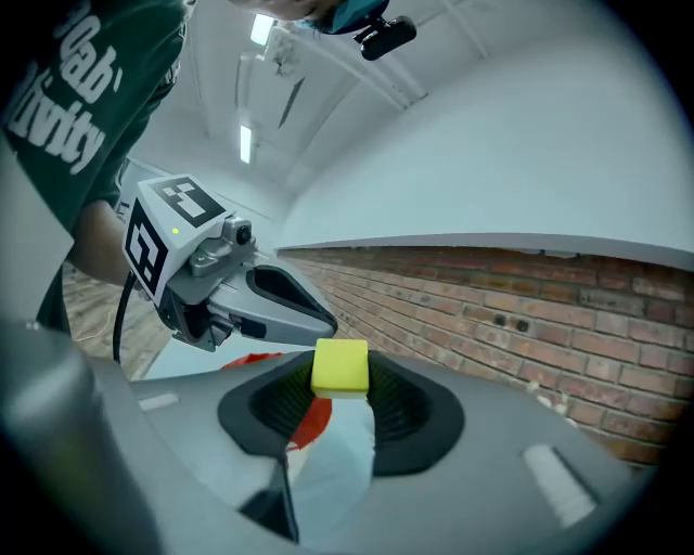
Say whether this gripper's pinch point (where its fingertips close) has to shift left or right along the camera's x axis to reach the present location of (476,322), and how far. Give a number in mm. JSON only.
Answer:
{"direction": "right", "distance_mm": 447}

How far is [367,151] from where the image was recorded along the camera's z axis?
1362mm

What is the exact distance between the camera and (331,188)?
182.6cm

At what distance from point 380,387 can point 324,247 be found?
1.642 metres

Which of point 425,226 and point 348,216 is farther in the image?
point 348,216

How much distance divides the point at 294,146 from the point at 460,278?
3.305 meters

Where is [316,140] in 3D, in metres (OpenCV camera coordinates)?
(-0.458, -2.177, 2.219)

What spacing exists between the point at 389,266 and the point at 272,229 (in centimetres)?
383.7

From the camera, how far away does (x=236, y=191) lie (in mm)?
3283

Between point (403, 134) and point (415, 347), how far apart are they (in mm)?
1360

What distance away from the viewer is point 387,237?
2.609ft

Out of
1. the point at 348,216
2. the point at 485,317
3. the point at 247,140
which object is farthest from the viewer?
the point at 247,140

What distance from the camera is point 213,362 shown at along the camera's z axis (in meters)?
0.431

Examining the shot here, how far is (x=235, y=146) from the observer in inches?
110.08

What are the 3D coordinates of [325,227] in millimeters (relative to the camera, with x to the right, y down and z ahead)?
(-175, -448, 1517)

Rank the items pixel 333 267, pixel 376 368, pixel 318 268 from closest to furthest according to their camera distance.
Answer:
pixel 376 368 < pixel 333 267 < pixel 318 268

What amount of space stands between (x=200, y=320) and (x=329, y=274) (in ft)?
4.340

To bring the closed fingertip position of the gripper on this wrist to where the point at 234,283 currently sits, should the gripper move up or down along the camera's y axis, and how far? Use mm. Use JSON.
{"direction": "up", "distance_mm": 46}

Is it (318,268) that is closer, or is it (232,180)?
(318,268)

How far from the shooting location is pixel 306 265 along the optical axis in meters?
2.053

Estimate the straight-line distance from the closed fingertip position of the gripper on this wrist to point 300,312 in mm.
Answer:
45

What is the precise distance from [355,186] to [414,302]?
1072 millimetres

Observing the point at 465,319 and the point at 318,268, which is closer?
the point at 465,319

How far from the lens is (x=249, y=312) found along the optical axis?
11.0cm

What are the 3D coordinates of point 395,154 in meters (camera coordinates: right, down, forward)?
(0.349, -0.823, 0.957)

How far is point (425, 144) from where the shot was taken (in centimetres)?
73.5

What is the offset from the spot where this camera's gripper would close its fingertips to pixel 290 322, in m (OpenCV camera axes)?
(-0.035, -0.016, 0.015)
